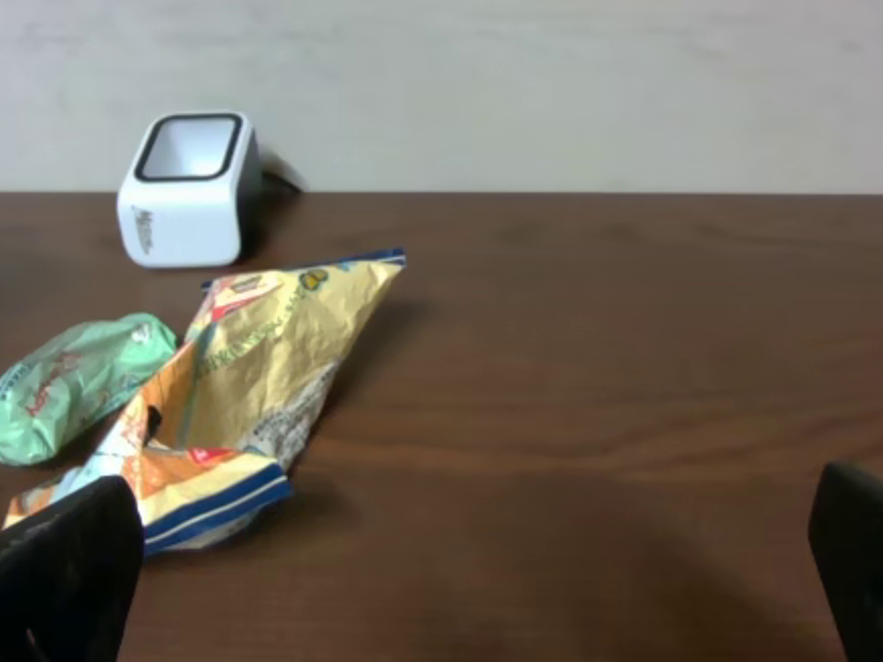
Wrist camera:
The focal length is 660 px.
Q1. Suppose someone pokes the scanner so it slides left in the picture; does it go away from the centre or toward the centre of the frame?
1. toward the centre
2. away from the centre
A1. 2.

Q2. If the robot must leave behind whichever item appears nearer the top of the photo, which of the scanner or the teal packet located at 57,383 does it take?
1. the scanner
2. the teal packet
A2. 2.

Q3. If the image were rotated by four quarter turns, would the teal packet located at 57,383 sit on the right or left?
1. right
2. left
A3. 2.

Q4. To grab the scanner, should the gripper head right or left in the camera's view?
1. right
2. left
A4. 2.

Q5. Scanning the gripper left-to-right across the camera view, does it line up with the teal packet located at 57,383 after or before crossing where it is now?
1. before
2. after
A5. 1.

